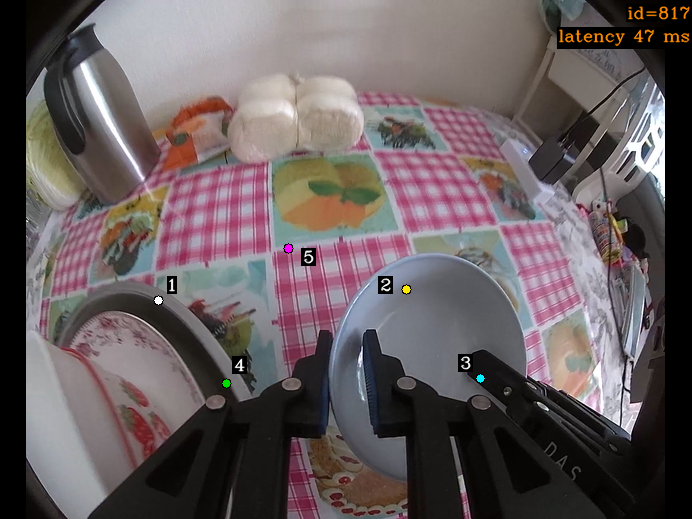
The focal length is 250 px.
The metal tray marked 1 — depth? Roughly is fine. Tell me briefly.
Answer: Looks like 12 centimeters.
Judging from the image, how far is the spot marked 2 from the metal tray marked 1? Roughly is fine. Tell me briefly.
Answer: Looks like 15 centimeters.
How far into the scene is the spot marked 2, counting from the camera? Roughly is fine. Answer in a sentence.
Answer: It's 14 centimeters away.
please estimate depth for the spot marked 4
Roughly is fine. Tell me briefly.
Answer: 11 centimeters from the camera.
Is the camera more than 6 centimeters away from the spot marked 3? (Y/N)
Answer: Y.
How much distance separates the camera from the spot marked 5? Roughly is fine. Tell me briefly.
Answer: Around 21 centimeters.
